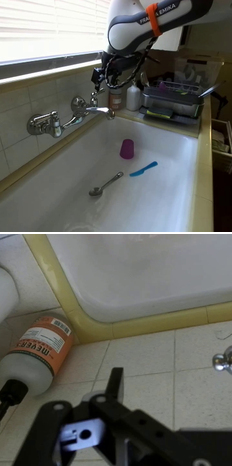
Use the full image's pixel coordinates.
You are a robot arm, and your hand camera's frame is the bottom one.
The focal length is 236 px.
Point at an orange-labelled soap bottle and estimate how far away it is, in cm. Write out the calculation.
Position in the image: (40, 342)
Endpoints: (6, 355), (46, 389)
Span in pixels = sqrt((46 - 6)**2 + (389 - 355)**2) = 52 px
Real span ~ 6.6 cm
Depth = focal length * real span / span in pixels = 236 * 6.6 / 52 = 30.0 cm
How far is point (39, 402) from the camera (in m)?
0.320
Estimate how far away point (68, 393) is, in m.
0.319
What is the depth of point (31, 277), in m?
0.338
